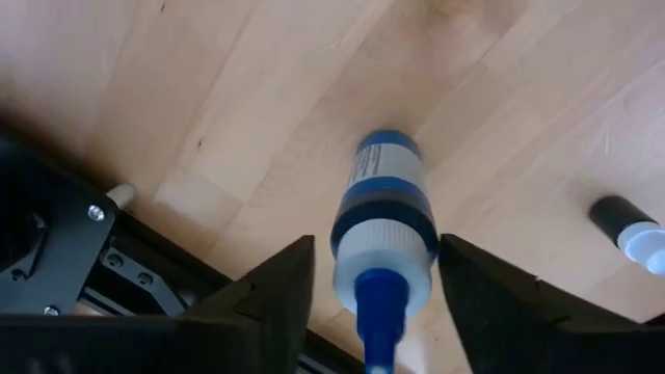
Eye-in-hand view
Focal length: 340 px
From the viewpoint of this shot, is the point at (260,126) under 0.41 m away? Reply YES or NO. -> YES.
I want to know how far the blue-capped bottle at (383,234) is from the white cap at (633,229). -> 13.1 cm.
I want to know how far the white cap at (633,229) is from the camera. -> 14.8 cm.
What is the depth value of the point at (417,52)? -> 15.1 cm.
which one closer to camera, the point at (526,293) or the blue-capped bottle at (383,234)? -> The point at (526,293).
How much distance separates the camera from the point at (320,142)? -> 17.8 cm.
